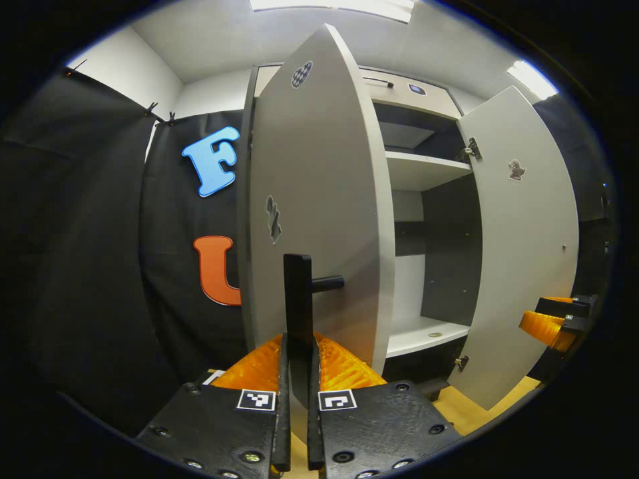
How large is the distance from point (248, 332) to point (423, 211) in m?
0.62

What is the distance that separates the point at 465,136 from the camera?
0.35m

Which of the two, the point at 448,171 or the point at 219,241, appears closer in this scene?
the point at 448,171

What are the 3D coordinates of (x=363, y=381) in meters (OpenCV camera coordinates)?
(0.021, 0.073, 0.075)

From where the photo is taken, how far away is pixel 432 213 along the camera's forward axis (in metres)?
0.58

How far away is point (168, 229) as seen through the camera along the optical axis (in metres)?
0.63

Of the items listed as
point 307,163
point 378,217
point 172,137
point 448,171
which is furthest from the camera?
point 172,137

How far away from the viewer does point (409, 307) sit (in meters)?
0.64

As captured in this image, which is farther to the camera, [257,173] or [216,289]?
[216,289]

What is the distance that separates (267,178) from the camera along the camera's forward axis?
0.25 meters

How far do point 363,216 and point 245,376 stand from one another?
121mm

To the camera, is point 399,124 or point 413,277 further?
point 413,277

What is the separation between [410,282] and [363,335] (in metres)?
0.59

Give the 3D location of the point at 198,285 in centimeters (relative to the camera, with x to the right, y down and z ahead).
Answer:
(-42.4, 18.6, 64.8)

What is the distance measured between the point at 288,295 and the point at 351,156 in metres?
0.11

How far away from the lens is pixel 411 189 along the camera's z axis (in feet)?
1.97

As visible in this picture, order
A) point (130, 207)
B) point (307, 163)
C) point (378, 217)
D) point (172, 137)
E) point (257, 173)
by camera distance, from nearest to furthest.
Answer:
point (378, 217)
point (307, 163)
point (257, 173)
point (130, 207)
point (172, 137)

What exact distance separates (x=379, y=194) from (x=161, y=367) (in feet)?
3.11

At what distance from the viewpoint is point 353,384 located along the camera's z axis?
7.3 centimetres

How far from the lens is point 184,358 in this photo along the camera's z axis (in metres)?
0.59

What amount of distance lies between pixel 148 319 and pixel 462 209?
1065 mm

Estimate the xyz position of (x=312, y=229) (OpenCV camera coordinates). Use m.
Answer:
(-0.005, -0.009, 0.167)

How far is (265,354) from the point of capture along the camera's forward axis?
3.97 inches
